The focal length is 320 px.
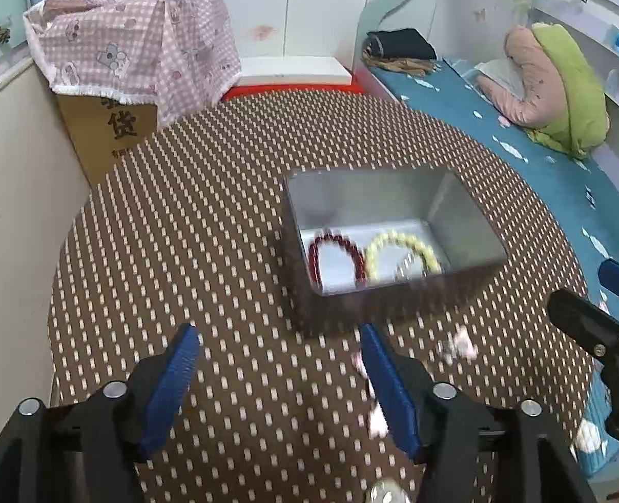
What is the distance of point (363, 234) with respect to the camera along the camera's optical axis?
10.86 inches

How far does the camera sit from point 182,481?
0.475 ft

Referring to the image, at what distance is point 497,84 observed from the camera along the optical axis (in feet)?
3.932

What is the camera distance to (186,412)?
173mm

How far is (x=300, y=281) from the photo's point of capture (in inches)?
7.52

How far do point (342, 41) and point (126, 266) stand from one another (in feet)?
5.440

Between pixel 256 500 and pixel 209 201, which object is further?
pixel 209 201

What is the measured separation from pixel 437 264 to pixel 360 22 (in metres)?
1.591

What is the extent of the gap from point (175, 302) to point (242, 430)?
4.21 inches

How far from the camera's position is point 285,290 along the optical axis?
0.238 meters

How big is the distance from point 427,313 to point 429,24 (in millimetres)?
1795

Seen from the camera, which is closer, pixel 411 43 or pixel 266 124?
pixel 266 124

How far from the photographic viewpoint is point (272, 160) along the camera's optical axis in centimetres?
33.2

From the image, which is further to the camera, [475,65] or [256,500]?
[475,65]

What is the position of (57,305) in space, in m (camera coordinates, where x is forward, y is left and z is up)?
(0.200, 0.208, -0.046)

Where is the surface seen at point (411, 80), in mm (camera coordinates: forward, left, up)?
(1254, -481, 774)

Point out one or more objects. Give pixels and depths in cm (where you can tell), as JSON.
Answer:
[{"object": "dark red bead bracelet", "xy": [315, 259]}, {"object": "pink checked cloth", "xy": [138, 38], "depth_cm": 61.3}, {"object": "pale yellow bead bracelet", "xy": [389, 241]}, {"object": "grey metal box", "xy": [471, 213], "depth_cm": 22.5}, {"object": "brown dotted round table", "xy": [204, 213], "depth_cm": 27.8}]

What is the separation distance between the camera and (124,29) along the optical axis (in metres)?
0.585
